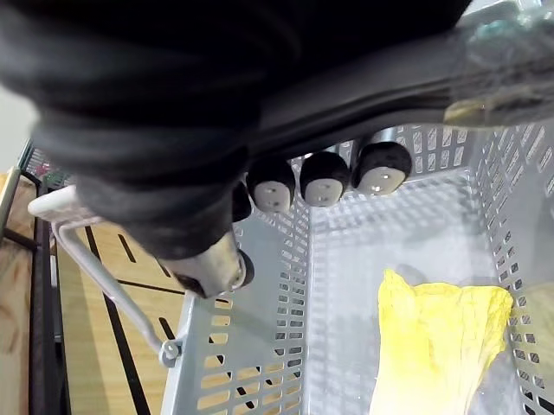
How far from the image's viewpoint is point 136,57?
0.134 feet

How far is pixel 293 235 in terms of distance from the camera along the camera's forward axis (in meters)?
0.329

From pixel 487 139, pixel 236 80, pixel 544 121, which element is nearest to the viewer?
pixel 236 80

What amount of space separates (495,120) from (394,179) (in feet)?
0.098

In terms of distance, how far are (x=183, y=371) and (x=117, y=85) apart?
0.571ft

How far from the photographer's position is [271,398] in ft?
0.813

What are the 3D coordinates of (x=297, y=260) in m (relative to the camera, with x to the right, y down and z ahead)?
(0.034, 0.055, 0.330)

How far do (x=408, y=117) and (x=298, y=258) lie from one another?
10.87 inches

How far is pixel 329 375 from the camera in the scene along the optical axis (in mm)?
293

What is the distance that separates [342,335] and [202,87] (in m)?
0.315

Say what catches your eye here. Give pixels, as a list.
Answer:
- yellow leafy vegetable (441, 338)

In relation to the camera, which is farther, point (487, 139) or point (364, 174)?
point (487, 139)

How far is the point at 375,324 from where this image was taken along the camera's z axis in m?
0.288

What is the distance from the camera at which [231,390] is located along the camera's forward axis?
203mm

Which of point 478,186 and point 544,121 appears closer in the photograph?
point 544,121

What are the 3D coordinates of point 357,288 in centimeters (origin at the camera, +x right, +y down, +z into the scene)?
(10.4, 8.5, 31.1)

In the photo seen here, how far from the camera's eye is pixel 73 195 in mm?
98

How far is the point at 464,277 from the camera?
26.3 cm
